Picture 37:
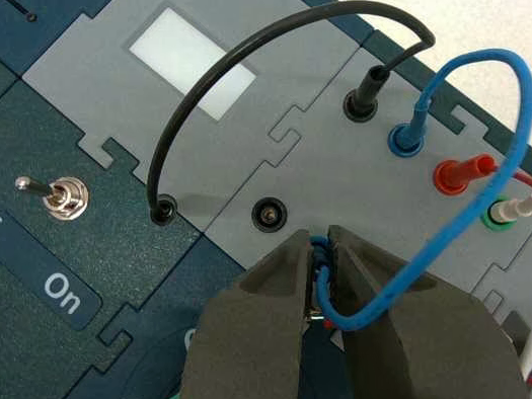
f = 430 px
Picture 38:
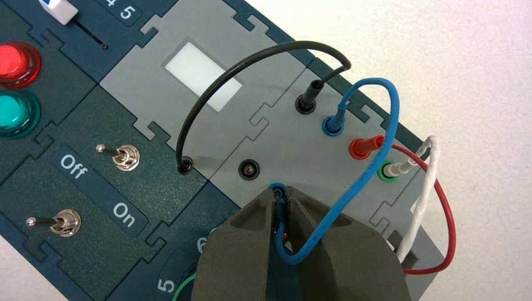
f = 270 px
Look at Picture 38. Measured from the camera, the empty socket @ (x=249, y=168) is 0.168 meters away.
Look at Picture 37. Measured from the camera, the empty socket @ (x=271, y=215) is 0.165 meters away.
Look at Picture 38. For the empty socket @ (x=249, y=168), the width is 0.013 meters.
